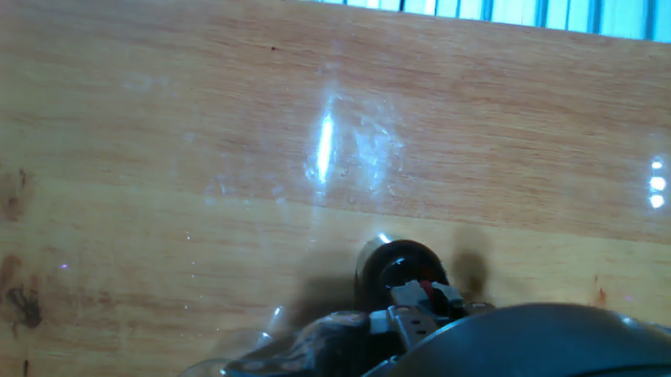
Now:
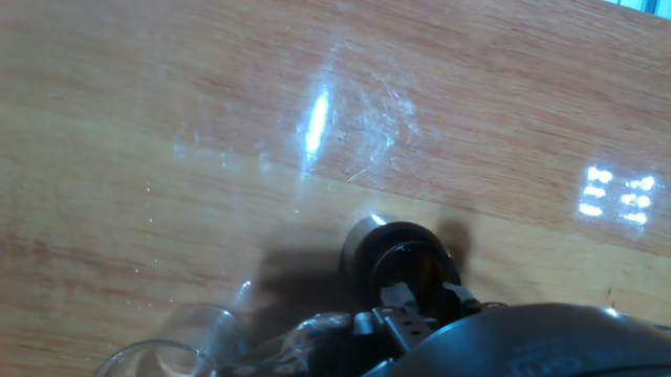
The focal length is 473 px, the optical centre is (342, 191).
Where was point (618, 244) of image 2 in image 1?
[597, 235]
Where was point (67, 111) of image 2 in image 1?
[116, 181]
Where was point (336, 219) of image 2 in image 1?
[347, 243]
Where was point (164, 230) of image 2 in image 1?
[204, 270]
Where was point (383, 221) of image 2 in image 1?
[387, 240]
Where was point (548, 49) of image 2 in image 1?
[511, 76]
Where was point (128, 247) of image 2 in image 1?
[176, 288]
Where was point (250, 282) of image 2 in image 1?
[281, 306]
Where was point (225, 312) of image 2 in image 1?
[264, 334]
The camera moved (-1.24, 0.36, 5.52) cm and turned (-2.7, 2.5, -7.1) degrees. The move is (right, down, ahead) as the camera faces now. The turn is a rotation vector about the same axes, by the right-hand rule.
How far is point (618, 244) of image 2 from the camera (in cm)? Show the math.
Match in image 1: (597, 235)
Lens distortion: small
Without the rotation = (597, 235) rotated by (2.7, -2.5, 7.1) degrees = (564, 241)
Parallax in x = 564 - 618 = -54 px
Pixels from centre = 564 - 342 = 222 px
Depth = (focal length * move right - pixels from centre * move ahead) / parallax = (473 * (-1.24) - 222 * 5.52) / (-54) = (-586.52 - 1225.44) / (-54) = -1811.96 / (-54) = 33.6 cm
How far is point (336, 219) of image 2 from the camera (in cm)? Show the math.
Match in image 1: (347, 243)
Lens distortion: small
Without the rotation = (347, 243) rotated by (2.7, -2.5, 7.1) degrees = (321, 220)
Parallax in x = 321 - 336 = -15 px
Pixels from centre = 321 - 342 = -21 px
Depth = (focal length * move right - pixels from centre * move ahead) / parallax = (473 * (-1.24) - (-21) * 5.52) / (-15) = (-586.52 - (-115.92)) / (-15) = -470.6 / (-15) = 31.4 cm
